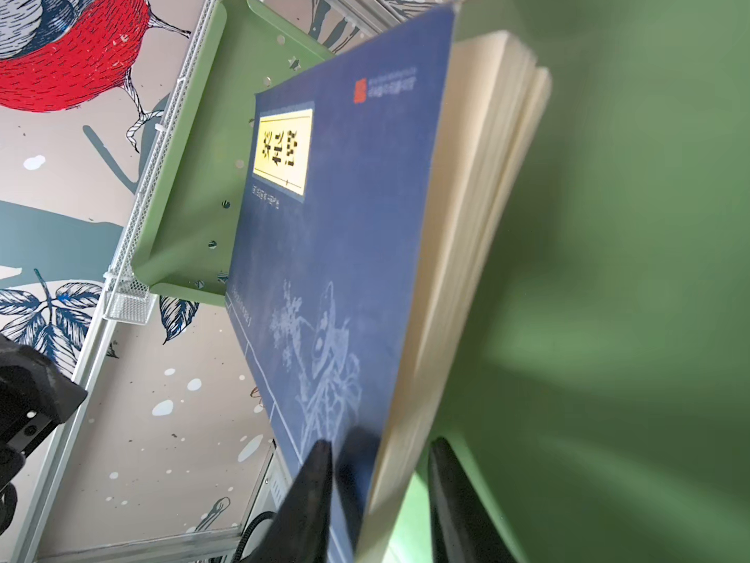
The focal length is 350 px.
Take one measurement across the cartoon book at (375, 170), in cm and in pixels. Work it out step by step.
True size ≈ 14.0 cm
Edge pixels: (278, 445), (433, 9)
Size in the image = sqrt((433 - 278)^2 + (445 - 9)^2) = 463 px
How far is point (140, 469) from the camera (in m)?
0.641
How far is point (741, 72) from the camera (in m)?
0.074
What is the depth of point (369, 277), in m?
0.088
